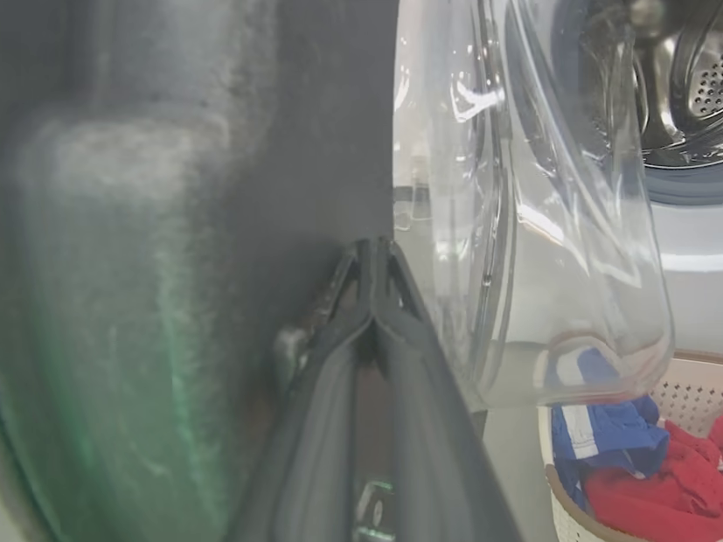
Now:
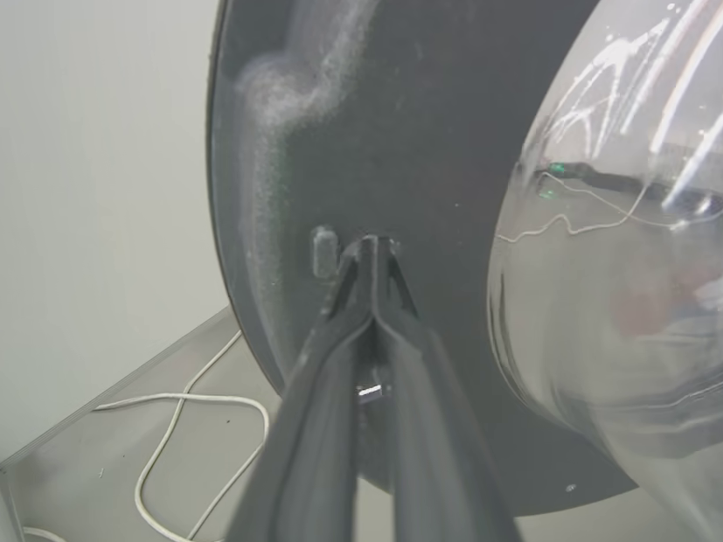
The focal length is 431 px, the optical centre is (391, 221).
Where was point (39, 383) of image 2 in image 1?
out of view
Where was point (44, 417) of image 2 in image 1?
out of view
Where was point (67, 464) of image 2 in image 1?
out of view
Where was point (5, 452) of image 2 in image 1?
out of view
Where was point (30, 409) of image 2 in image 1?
out of view
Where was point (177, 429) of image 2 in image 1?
out of view
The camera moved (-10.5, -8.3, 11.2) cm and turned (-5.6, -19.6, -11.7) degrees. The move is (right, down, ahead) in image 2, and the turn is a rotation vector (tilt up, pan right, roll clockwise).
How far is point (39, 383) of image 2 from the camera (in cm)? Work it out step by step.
In image 1: out of view, so can't triangulate
Depth ≈ 68.7 cm
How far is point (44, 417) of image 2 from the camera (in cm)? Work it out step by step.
In image 1: out of view, so can't triangulate
Depth ≈ 71.5 cm
